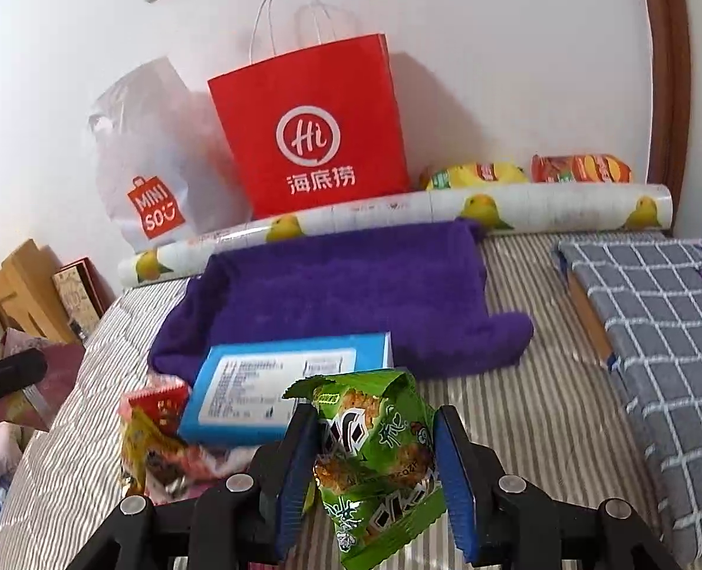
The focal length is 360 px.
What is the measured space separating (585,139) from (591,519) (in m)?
0.629

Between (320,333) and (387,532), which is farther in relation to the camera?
(320,333)

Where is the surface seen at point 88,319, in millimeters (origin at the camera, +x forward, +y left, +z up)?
(789, 710, -72)

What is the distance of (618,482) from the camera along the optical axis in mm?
172

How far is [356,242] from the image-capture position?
0.452 metres

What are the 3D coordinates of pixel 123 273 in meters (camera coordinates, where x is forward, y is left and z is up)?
(0.536, 0.391, 0.030)

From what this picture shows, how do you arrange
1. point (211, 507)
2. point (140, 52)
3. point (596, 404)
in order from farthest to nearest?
point (140, 52), point (596, 404), point (211, 507)

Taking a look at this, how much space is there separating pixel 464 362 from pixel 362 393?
0.598 ft

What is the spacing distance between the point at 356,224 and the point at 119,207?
1.327 feet

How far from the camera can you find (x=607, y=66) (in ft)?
1.322

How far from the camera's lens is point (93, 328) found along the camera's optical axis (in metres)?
0.791

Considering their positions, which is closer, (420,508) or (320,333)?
(420,508)

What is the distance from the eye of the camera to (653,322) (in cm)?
23.4

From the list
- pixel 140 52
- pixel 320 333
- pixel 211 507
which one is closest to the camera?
pixel 211 507

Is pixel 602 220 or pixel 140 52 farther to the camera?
pixel 140 52

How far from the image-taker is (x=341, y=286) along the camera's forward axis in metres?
0.420

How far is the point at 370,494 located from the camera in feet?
0.348

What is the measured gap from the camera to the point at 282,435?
0.703ft

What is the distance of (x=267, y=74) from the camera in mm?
393

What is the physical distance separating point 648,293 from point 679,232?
38.6 cm

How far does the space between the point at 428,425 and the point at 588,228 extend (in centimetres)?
42.7

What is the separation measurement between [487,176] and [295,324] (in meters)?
0.342

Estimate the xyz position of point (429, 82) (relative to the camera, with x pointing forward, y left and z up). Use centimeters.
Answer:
(48.7, -11.3, 31.4)
